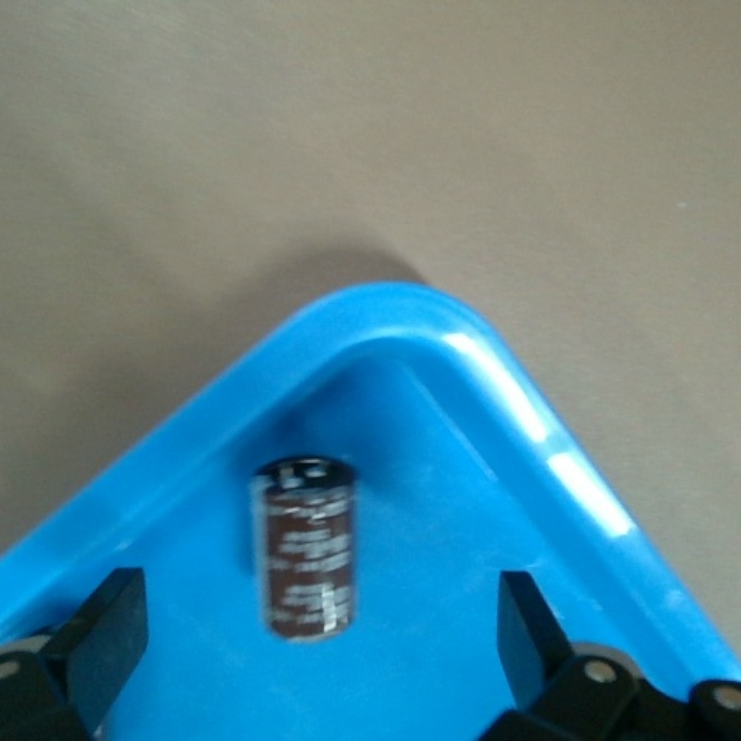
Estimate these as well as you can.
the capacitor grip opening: 2.7 centimetres
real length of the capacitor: 4.9 centimetres
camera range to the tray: 14.6 centimetres
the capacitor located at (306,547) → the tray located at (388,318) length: 6.2 centimetres
